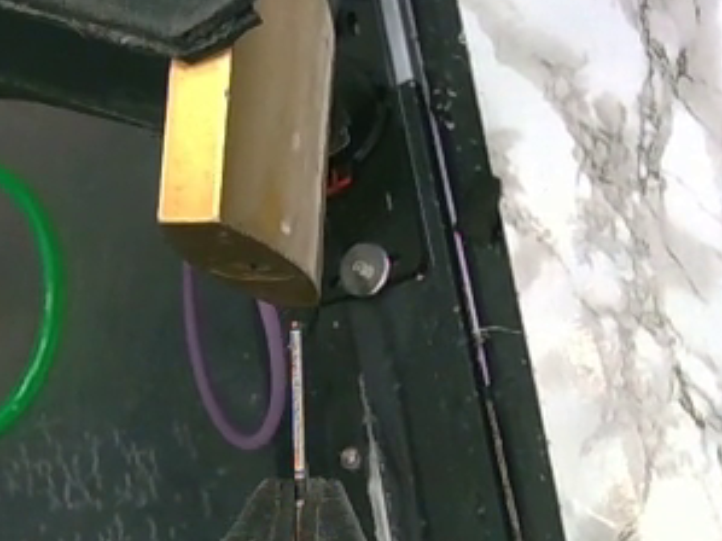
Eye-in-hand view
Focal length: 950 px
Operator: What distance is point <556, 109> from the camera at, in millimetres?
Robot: 487 mm.
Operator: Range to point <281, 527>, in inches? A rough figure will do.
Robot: 4 in.
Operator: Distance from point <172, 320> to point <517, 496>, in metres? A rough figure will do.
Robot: 0.24 m.
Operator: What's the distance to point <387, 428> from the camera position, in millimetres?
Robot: 490 mm.
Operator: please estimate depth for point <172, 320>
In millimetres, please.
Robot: 578 mm.
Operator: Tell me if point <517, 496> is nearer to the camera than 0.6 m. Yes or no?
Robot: Yes.
